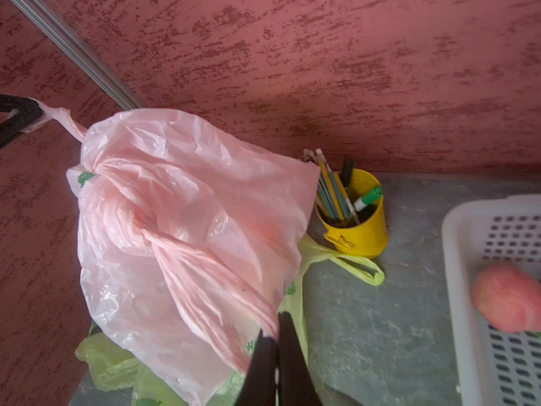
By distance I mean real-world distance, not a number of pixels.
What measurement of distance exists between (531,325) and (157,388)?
472 mm

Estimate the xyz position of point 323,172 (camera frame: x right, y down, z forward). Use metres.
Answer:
(0.069, -0.037, 0.298)

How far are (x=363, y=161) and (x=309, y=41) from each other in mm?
240

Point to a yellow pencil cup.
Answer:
(358, 224)

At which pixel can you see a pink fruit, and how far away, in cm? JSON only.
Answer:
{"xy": [513, 298], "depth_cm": 23.3}

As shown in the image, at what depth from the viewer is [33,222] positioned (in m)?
0.462

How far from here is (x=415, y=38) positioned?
0.256 m

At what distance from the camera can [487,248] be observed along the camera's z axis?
28.6 cm

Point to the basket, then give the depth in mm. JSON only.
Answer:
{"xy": [453, 281], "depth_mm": 234}

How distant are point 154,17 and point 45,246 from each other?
47.7cm

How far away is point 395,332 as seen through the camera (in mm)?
319

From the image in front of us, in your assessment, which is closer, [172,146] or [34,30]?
[172,146]

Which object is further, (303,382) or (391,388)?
(391,388)

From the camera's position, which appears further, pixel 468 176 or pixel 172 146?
pixel 468 176

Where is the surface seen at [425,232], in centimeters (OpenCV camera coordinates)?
(24.8, 4.4, 36.3)

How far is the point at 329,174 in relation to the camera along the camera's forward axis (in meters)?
0.307

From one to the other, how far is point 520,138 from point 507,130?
2.2cm

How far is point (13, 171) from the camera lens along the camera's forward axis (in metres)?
0.433

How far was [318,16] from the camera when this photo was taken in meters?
0.272

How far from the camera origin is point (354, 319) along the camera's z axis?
1.142 feet
